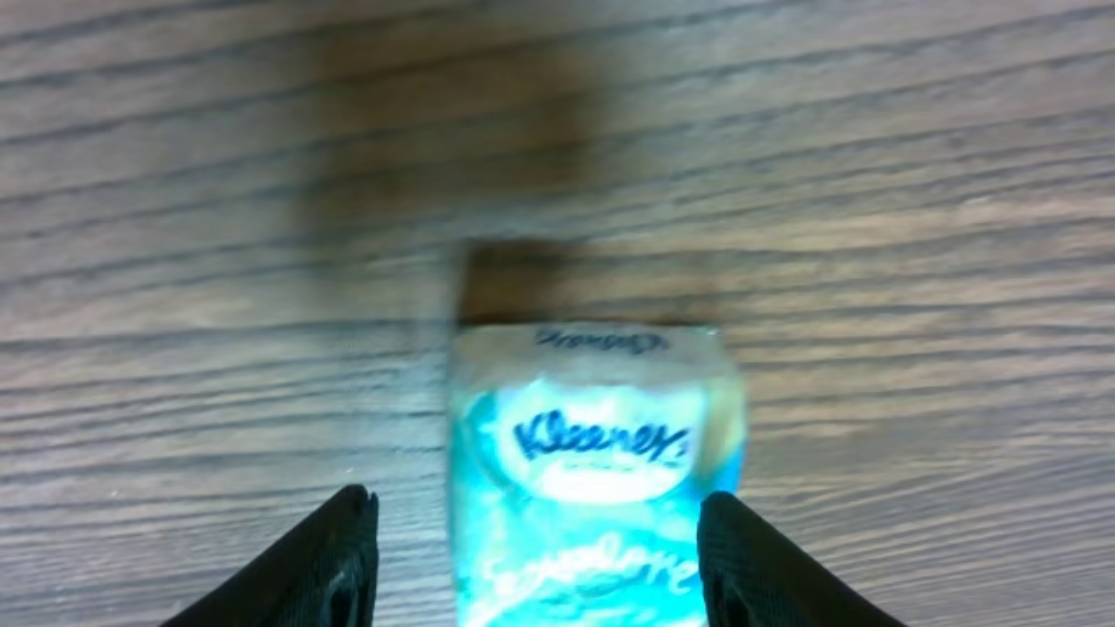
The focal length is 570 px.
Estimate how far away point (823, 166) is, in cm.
10.6
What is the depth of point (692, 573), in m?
0.105
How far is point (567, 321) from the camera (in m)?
0.115
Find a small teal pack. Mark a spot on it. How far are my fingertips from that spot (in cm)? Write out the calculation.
Where the fingertips would meet: pixel (551, 518), depth ≈ 9.5 cm
Small teal pack: pixel (598, 418), depth ≈ 9.4 cm
Ahead = object depth - fingertip depth = 9.4 - 9.5 = -0.1 cm
Right of the fingertips ≈ 0.8 cm
Down from the fingertips ≈ -1.7 cm
Straight-line distance = sqrt(ahead^2 + right^2 + down^2) = sqrt((-0.1)^2 + 0.8^2 + (-1.7)^2) = 1.9 cm
